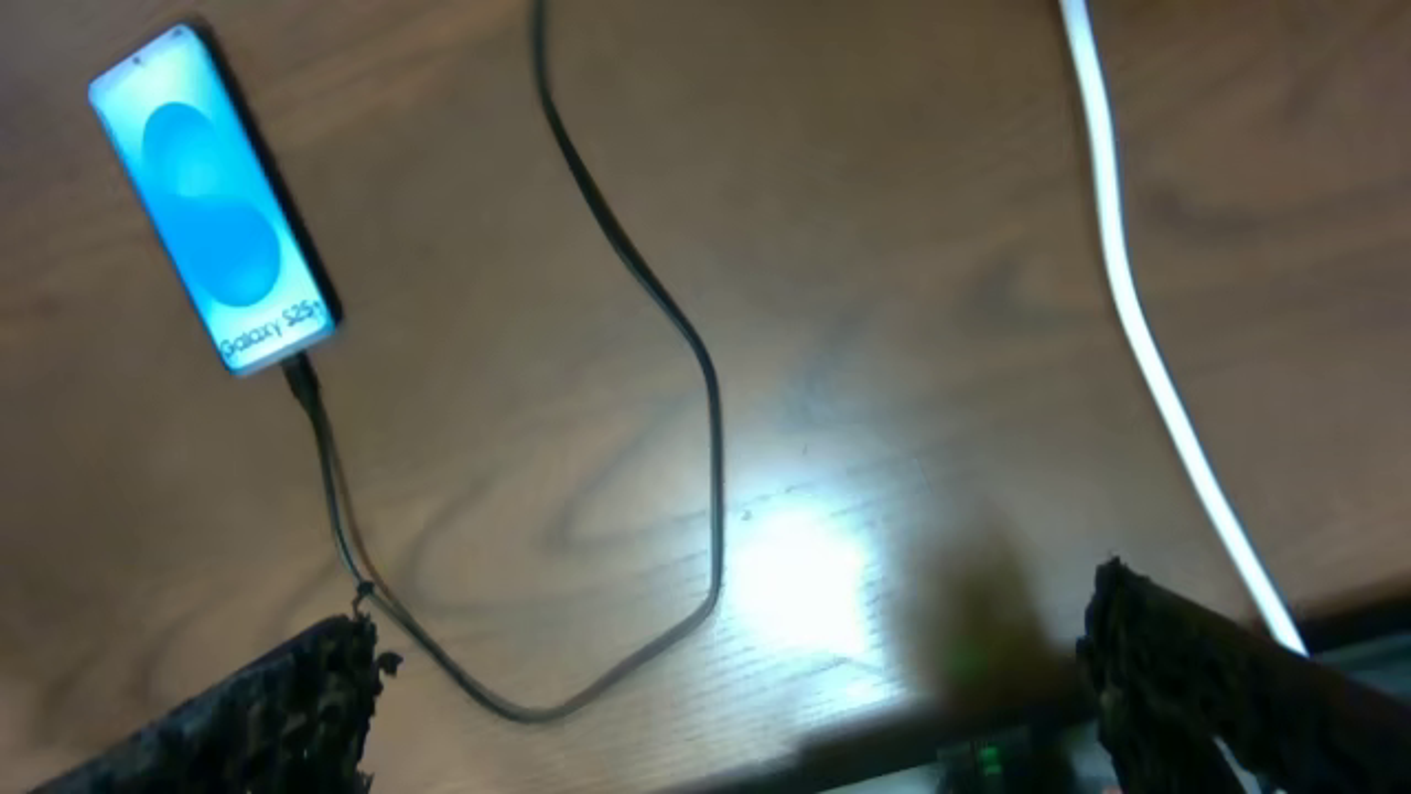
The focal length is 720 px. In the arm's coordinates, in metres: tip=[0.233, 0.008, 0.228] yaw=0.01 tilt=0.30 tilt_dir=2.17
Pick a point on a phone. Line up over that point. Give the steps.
Phone: pixel (168, 109)
Where the gripper would land: (793, 380)
Offset right in the image ≈ -0.302 m
Offset up in the image ≈ 0.126 m
Image right, in the arm's axes = (cos(yaw), sin(yaw)) = (cos(0.01), sin(0.01)) = (1.000, 0.010)
Image up, in the arm's axes = (-sin(yaw), cos(yaw)) = (-0.010, 1.000)
Move = offset right · image right + offset up · image up = -0.302 · (1.000, 0.010) + 0.126 · (-0.010, 1.000) = (-0.303, 0.123) m
Target = tip + move = (0.233, 0.008) + (-0.303, 0.123) = (-0.070, 0.131) m
Distance to move = √((-0.303)² + 0.123²) = 0.327 m
Lined up to begin with (within 0.02 m)? 0.327 ≥ 0.02, so no
